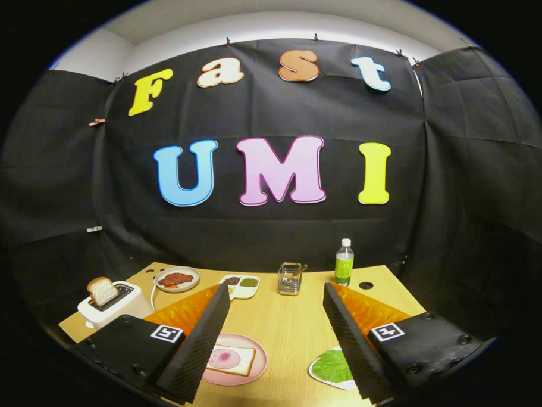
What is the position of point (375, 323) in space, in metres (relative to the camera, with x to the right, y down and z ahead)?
(0.056, 0.075, 0.075)

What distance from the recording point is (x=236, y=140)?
77.7 centimetres

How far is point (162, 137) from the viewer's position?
78.5 centimetres

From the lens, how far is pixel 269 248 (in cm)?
84.0

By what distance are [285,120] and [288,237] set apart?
57.9 centimetres

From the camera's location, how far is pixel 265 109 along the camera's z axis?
75.2 cm

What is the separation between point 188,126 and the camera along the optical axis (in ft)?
2.539

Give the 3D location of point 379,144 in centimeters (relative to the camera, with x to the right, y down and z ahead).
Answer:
(49.3, -31.4, 76.0)

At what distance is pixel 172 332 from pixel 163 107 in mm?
1064

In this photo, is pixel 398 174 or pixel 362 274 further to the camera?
pixel 398 174

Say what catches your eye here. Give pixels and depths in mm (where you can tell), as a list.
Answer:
- crinkled leafy greens (334, 365)
- round pink plate (259, 365)
- pale wooden table (286, 342): 368 mm

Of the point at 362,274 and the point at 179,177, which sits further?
the point at 179,177

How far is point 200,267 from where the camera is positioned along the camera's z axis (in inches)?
34.30

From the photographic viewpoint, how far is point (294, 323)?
1.474 ft

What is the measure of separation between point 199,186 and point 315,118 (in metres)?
0.606

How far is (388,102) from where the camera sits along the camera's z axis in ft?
2.370

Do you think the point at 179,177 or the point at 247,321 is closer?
the point at 247,321

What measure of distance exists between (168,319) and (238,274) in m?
0.757
